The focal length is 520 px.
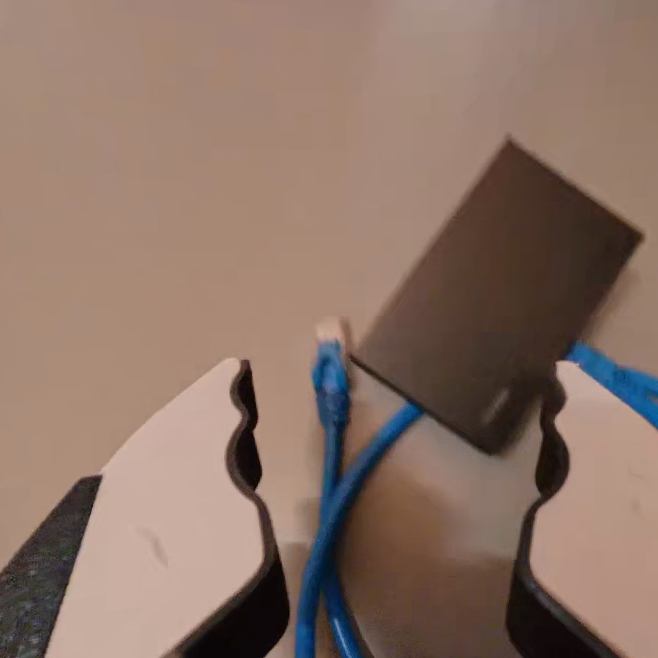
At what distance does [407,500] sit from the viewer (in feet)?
0.55

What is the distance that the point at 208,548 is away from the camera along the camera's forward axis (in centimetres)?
7.4

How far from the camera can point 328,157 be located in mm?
225

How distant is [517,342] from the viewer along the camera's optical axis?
0.15 metres

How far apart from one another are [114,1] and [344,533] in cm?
26.2

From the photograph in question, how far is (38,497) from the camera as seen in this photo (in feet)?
0.64

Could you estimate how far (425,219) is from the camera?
20.5cm

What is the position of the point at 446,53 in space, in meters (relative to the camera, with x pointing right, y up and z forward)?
(0.053, 0.113, 0.232)

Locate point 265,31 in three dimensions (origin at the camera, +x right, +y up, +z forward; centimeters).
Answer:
(-2.3, 12.7, 25.5)

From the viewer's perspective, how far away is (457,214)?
161 mm

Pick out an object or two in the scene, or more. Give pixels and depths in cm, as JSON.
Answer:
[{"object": "black switch", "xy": [500, 296], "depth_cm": 15.3}, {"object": "grey table", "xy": [121, 123], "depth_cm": 25.2}]

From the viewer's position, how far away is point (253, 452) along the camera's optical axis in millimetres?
106
